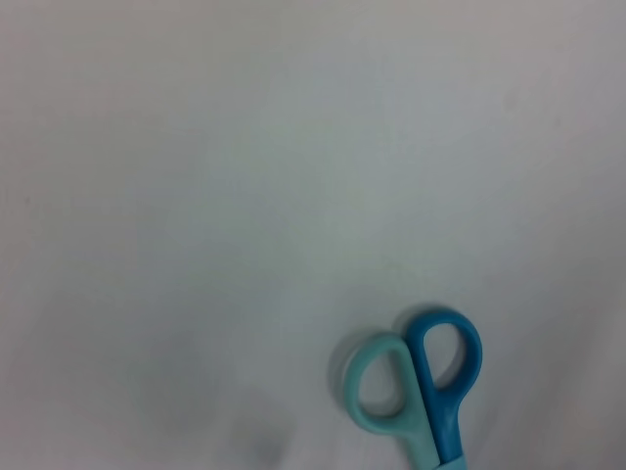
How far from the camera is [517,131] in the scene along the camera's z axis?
0.655 feet

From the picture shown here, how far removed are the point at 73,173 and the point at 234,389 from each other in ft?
0.263

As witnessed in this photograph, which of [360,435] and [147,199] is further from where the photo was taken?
[360,435]

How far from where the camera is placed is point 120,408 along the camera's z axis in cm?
17.6

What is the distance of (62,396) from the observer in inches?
6.69

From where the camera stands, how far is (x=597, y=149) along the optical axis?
211mm

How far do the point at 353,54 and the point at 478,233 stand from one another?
7.4 cm

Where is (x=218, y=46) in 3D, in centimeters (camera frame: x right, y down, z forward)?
(-2.8, -5.2, 16.3)

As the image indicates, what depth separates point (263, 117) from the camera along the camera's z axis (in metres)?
0.172

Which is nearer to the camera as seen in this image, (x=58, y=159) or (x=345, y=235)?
(x=58, y=159)

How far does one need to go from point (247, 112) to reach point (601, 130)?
0.126 meters

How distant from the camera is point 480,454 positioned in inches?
8.82

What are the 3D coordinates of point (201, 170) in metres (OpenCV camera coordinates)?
(-0.034, -0.019, 0.169)

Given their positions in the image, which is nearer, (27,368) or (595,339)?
(27,368)

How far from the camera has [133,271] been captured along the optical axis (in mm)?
169

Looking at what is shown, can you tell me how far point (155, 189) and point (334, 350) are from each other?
3.04 inches

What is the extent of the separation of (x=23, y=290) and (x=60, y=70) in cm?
5.9

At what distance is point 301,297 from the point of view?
0.187 m

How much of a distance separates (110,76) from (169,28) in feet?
0.066

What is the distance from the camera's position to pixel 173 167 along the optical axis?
166 mm

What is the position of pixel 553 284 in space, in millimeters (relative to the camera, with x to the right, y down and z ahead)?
(85, 18, 218)

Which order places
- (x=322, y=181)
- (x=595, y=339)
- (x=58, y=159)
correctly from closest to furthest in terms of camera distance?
(x=58, y=159), (x=322, y=181), (x=595, y=339)

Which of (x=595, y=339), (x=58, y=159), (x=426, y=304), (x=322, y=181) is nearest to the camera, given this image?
(x=58, y=159)
